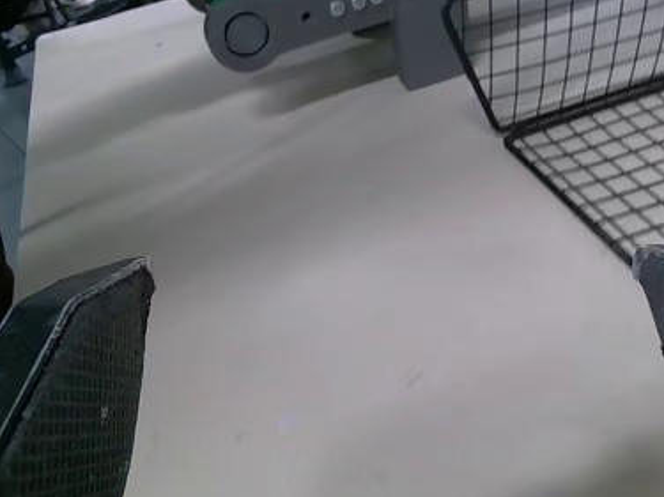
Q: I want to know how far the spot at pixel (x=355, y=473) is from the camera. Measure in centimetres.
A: Approx. 20.4 cm
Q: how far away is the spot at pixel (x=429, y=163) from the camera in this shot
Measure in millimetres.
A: Approx. 331 mm
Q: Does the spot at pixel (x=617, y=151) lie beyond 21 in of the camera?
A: No
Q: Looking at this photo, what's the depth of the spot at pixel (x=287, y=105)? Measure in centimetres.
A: Approx. 40.4 cm
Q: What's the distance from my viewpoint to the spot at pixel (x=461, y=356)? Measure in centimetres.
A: Approx. 23.3 cm
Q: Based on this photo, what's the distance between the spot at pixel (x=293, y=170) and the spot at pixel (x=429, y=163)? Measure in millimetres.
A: Approx. 69 mm
